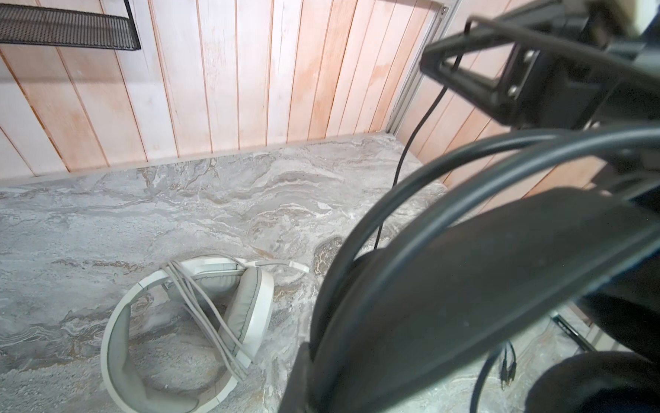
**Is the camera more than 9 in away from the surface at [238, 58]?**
yep

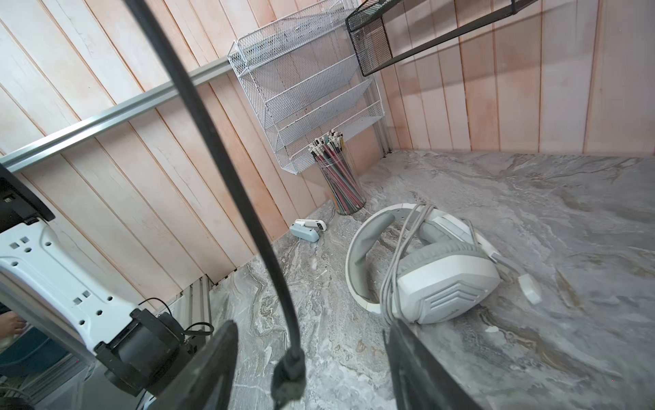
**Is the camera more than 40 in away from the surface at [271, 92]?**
nope

